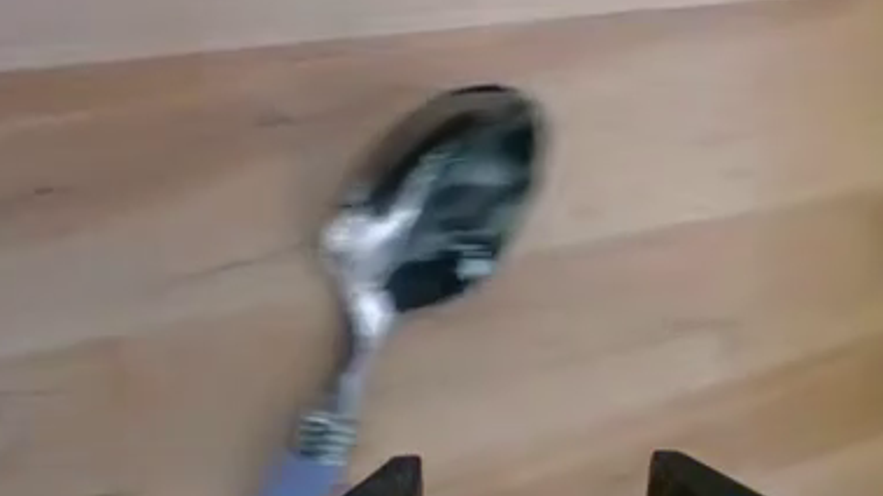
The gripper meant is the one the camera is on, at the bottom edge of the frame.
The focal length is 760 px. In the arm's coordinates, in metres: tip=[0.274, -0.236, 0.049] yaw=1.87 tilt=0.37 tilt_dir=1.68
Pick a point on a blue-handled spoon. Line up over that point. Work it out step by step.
Blue-handled spoon: pixel (394, 252)
Where the gripper would land: (414, 331)
Gap right in the picture ≈ -0.006 m
Gap up in the picture ≈ 0.021 m
Picture right, in the arm's axes = (cos(yaw), sin(yaw)) = (cos(1.87), sin(1.87)) = (-0.295, 0.956)
Picture up, in the arm's axes = (-sin(yaw), cos(yaw)) = (-0.956, -0.295)
Move = gap right × picture right + gap up × picture up = -0.006 × (-0.295, 0.956) + 0.021 × (-0.956, -0.295) = (-0.018, -0.012) m
Target = tip + move = (0.274, -0.236) + (-0.018, -0.012) = (0.256, -0.248) m
Distance to move = √((-0.018)² + (-0.012)²) = 0.022 m
Lined up before the move (within 0.02 m)? 0.022 ≥ 0.02, so no
